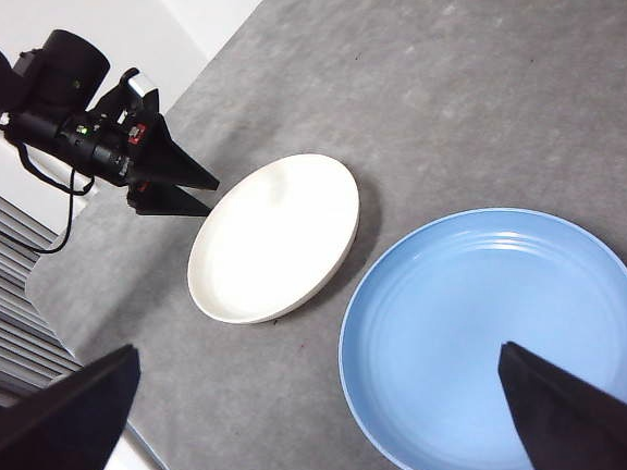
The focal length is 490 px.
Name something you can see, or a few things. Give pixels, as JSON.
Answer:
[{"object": "blue plate", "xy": [494, 347]}]

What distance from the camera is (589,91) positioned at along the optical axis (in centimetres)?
41.8

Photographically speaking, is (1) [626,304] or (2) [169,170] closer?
(1) [626,304]

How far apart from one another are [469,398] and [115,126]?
1.222 feet

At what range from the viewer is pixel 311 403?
383 mm

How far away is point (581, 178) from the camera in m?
0.376

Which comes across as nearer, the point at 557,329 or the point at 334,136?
the point at 557,329

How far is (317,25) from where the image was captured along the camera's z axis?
28.87 inches

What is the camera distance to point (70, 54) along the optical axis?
43.0 centimetres

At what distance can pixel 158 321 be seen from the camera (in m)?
0.535

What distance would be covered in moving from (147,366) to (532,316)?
36.9 centimetres

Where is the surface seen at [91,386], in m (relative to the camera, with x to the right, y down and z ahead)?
(-0.045, 0.031, 0.101)

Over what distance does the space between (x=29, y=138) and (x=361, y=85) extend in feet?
1.170

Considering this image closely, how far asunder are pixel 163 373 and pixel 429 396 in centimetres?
27.3

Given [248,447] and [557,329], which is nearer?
[557,329]

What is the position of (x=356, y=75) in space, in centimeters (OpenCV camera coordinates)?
(5.3, -19.7, 60.9)

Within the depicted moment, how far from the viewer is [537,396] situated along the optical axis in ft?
0.336

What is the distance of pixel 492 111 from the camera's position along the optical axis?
1.509 feet
